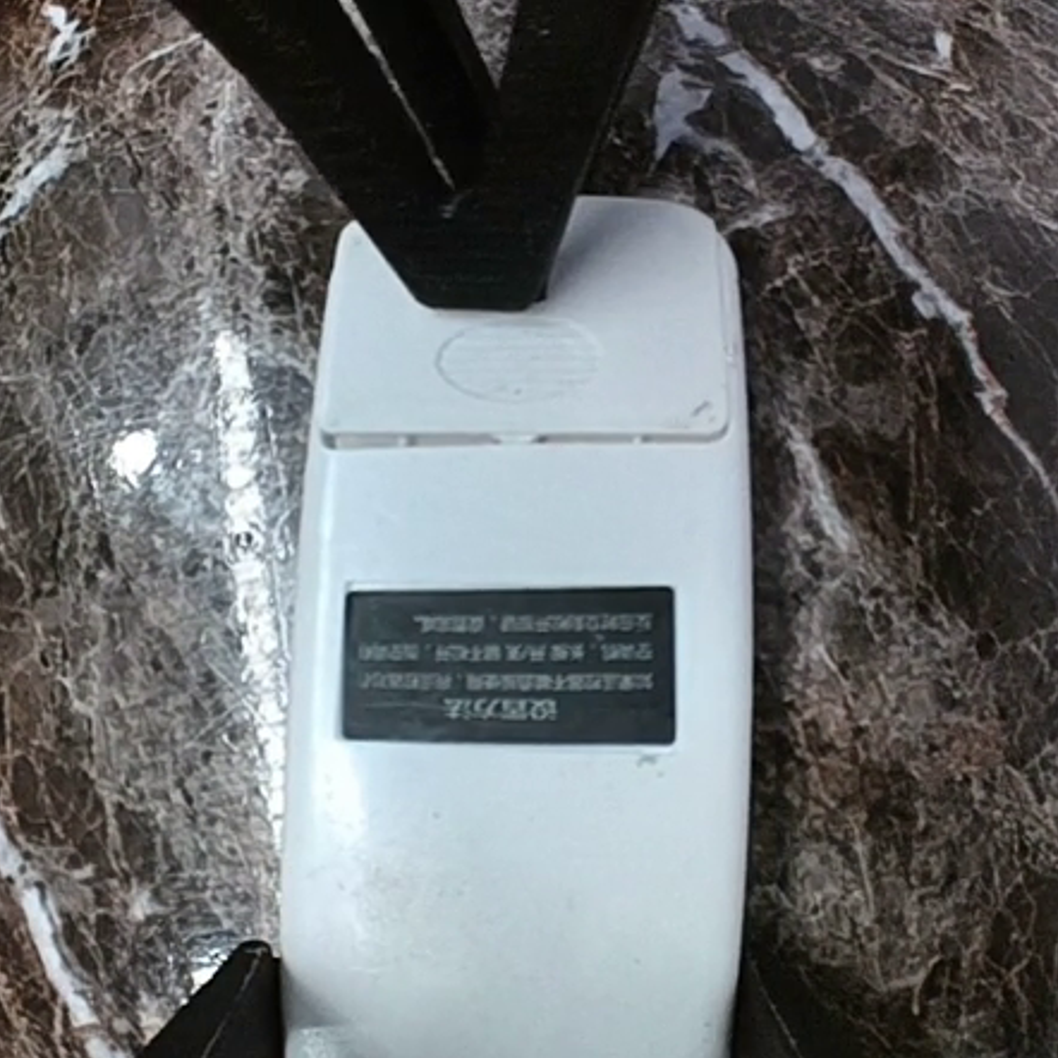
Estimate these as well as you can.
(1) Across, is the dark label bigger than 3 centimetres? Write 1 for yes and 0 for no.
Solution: 0
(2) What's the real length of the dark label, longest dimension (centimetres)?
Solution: 3.7 centimetres.
